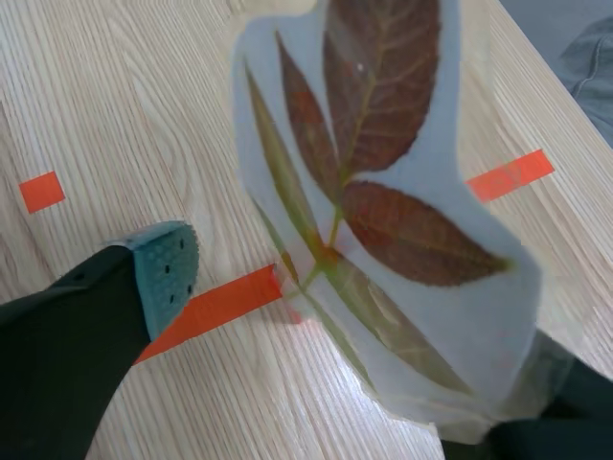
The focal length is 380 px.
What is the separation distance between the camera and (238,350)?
0.681 feet

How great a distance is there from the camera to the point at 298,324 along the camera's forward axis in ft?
0.713

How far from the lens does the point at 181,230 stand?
4.99 inches

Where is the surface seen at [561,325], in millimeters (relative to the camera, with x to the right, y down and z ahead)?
(165, 64, 244)

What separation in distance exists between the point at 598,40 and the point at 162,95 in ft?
1.956

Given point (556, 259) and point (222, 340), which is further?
point (556, 259)

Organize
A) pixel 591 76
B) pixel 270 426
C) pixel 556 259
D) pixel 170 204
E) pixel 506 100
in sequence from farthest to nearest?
1. pixel 591 76
2. pixel 506 100
3. pixel 556 259
4. pixel 170 204
5. pixel 270 426

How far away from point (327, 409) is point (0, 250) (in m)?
0.200

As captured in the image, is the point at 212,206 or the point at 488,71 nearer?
the point at 212,206

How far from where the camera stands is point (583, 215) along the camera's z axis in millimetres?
275

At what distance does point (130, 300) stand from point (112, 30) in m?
0.245

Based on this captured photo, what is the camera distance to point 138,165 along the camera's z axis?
23.3 centimetres

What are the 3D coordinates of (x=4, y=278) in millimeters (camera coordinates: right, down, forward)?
(-166, 27, 199)

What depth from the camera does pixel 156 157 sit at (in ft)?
0.776

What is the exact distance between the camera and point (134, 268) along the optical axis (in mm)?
104

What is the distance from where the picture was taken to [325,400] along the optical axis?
0.678 ft

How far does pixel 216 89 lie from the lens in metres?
0.261

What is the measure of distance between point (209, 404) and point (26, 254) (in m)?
0.131

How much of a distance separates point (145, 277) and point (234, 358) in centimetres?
11.3

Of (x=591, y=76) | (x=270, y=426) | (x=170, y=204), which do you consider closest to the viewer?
(x=270, y=426)

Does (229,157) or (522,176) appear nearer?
(229,157)

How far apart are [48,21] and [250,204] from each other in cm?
19.5

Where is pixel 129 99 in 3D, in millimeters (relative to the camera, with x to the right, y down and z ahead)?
(-122, -86, 247)
